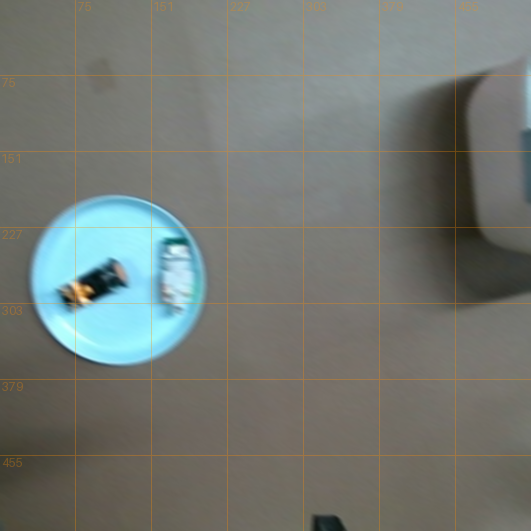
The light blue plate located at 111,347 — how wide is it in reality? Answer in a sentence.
It measures about 19.0 centimetres.
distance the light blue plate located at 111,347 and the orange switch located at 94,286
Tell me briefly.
~8.0 centimetres
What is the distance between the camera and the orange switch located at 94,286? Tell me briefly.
Depth: 55.5 centimetres.
